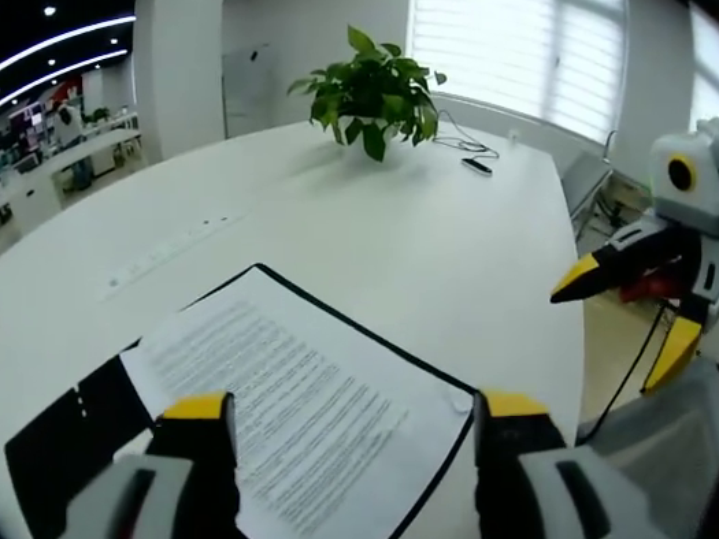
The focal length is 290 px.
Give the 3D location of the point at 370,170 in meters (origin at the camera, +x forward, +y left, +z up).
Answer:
(0.705, -0.028, 0.253)

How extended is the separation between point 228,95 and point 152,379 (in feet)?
11.95

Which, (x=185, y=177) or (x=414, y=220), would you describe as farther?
(x=185, y=177)

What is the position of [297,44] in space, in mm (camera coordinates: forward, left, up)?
(2082, 575, 2137)

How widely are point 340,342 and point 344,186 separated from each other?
413 millimetres

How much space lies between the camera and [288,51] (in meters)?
2.16

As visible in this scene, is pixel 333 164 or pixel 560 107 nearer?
pixel 333 164

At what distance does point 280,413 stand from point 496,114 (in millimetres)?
2272

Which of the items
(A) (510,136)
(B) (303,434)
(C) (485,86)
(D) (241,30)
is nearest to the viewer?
(B) (303,434)

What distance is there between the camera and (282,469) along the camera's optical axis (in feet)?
0.57

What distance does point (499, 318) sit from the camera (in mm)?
328

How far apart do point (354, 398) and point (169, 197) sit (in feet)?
1.99

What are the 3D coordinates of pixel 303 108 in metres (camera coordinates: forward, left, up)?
(2.481, 0.546, 1.576)

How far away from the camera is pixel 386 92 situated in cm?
63.8

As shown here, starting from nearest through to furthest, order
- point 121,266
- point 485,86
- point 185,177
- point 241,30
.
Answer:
point 121,266 < point 185,177 < point 485,86 < point 241,30

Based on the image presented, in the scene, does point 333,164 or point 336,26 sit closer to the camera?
point 333,164

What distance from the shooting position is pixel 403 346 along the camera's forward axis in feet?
0.95

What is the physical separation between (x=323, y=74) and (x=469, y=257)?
0.64 metres

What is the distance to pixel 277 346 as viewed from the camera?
0.883 feet

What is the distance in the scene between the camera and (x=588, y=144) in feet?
4.81

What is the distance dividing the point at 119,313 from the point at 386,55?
83.0 centimetres

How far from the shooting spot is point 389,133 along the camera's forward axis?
71.1 cm

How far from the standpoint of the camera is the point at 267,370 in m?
0.25
